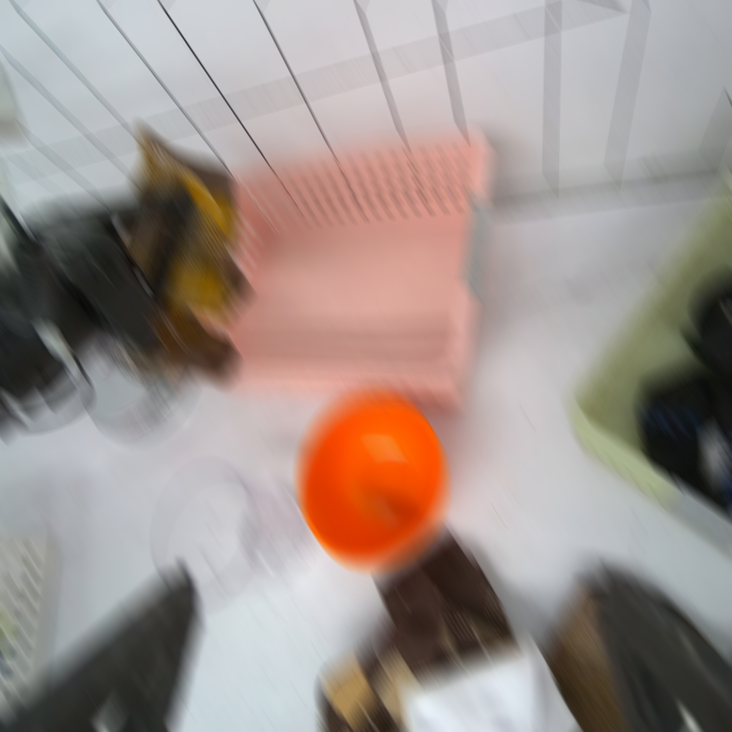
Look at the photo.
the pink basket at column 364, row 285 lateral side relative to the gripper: Left
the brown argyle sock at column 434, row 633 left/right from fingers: Right: 2 cm
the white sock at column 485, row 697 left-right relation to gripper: Right
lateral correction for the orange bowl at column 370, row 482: Left
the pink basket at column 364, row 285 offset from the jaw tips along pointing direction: 36 cm
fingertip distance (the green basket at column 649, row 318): 26 cm
